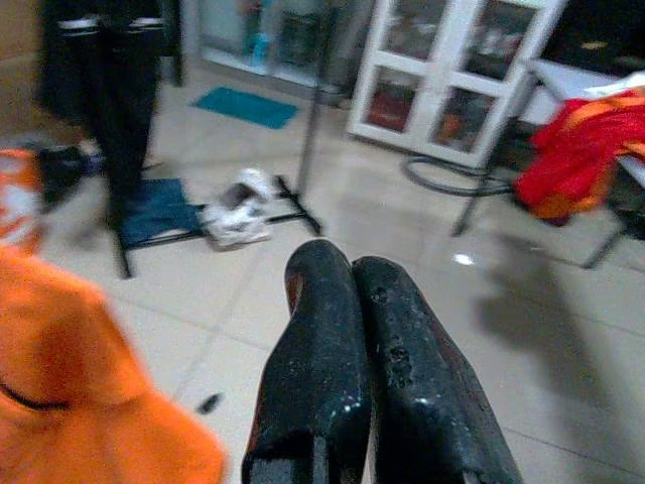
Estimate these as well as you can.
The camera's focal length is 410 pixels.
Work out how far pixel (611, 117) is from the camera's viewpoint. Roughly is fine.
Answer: Depth: 31 in.
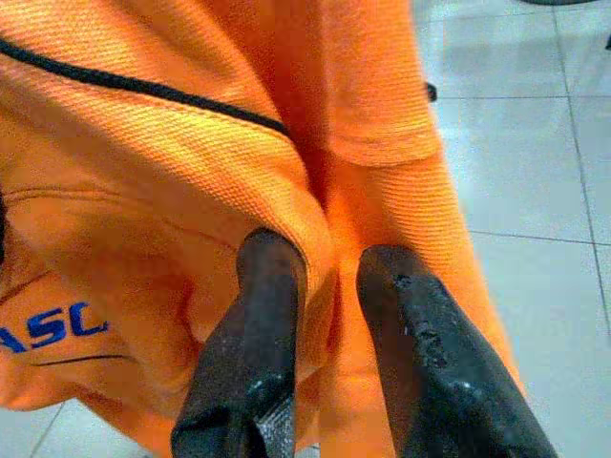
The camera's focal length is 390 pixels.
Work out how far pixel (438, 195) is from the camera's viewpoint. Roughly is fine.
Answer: Depth: 4 in.
